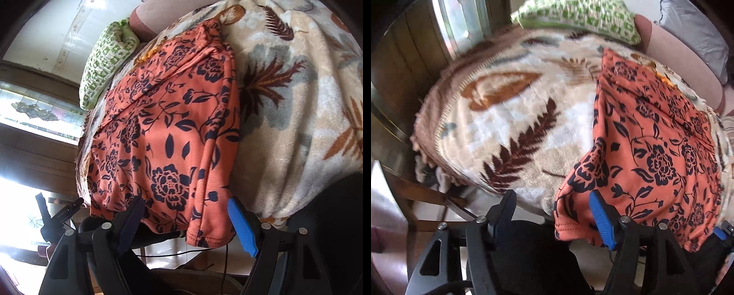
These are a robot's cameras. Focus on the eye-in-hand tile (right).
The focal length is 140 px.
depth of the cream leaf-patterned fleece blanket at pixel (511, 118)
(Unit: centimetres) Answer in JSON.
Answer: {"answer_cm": 20.5}
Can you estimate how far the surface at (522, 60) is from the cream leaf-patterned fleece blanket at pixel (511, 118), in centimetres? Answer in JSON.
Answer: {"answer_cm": 18.3}
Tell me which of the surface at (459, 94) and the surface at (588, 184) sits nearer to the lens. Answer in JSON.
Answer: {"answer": "surface at (588, 184)"}
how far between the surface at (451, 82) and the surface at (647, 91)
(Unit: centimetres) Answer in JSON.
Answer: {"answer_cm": 46.5}
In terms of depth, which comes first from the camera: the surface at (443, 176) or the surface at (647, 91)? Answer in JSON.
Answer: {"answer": "surface at (647, 91)"}
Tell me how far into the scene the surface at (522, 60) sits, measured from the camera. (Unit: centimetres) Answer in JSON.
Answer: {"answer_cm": 27.2}
